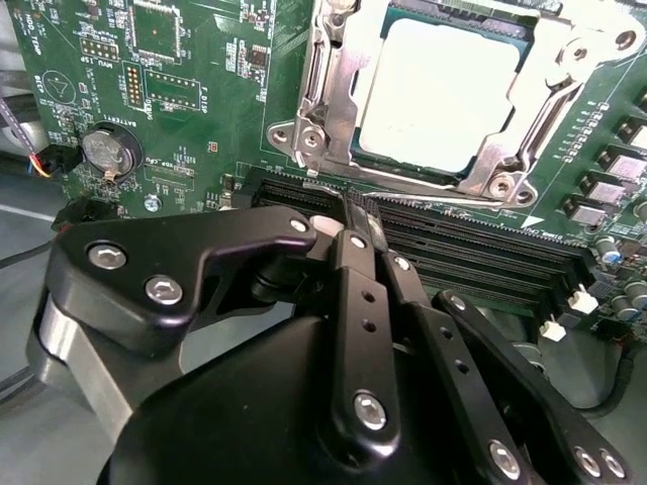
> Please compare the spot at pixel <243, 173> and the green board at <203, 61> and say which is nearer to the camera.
The green board at <203, 61>
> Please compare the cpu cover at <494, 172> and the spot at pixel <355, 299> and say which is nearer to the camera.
The spot at pixel <355, 299>
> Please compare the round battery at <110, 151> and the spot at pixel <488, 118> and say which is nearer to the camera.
The spot at pixel <488, 118>
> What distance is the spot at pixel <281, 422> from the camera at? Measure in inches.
Approx. 2.5 inches
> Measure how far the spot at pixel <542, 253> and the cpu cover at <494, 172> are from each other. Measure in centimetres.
Approx. 4.6 centimetres
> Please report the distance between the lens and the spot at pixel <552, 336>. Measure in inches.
Approx. 6.7 inches
